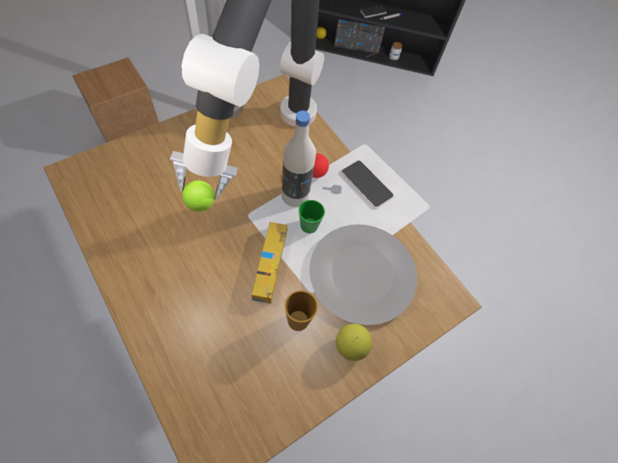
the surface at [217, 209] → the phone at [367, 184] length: 41.3cm
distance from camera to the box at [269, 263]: 101.1cm
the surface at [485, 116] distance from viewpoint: 262.0cm
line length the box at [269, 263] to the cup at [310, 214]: 18.1cm
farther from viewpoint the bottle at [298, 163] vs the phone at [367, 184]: the phone
